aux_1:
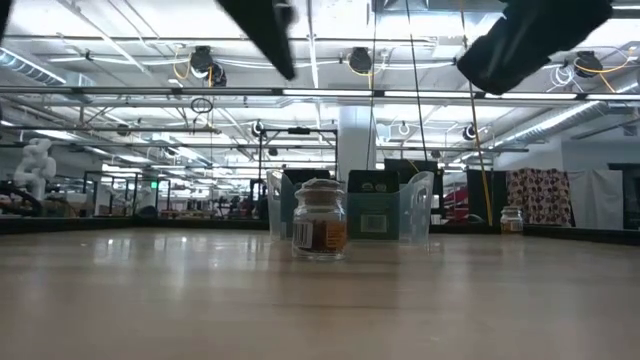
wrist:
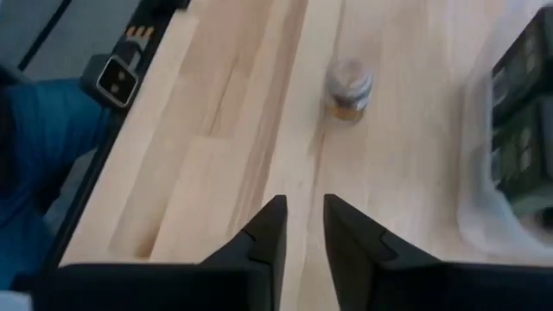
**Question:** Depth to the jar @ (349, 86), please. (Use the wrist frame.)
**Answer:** 23.8 centimetres

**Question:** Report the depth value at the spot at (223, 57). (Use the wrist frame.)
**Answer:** 33.8 centimetres

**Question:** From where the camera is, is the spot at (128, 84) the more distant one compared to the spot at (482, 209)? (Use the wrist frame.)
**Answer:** yep

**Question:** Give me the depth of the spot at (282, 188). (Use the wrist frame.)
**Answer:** 26.3 centimetres

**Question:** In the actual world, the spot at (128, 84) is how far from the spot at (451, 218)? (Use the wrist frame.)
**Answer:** 35.6 centimetres

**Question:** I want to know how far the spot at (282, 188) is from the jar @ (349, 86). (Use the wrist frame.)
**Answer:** 10.9 centimetres

